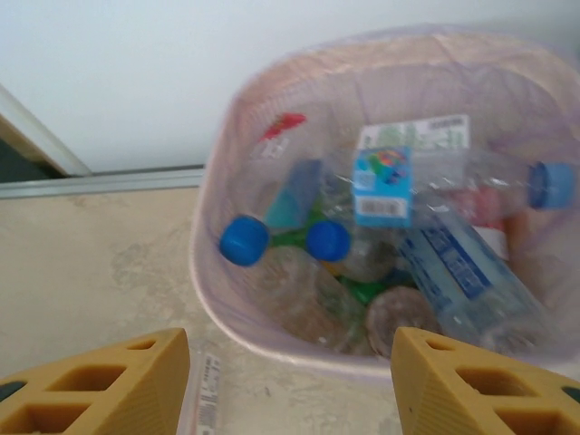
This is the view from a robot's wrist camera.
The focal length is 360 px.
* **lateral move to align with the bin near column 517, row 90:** 17 cm to the right
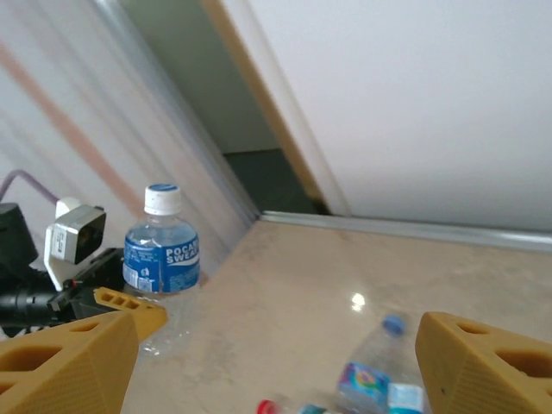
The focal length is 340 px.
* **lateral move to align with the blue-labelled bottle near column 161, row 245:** 10 cm to the left
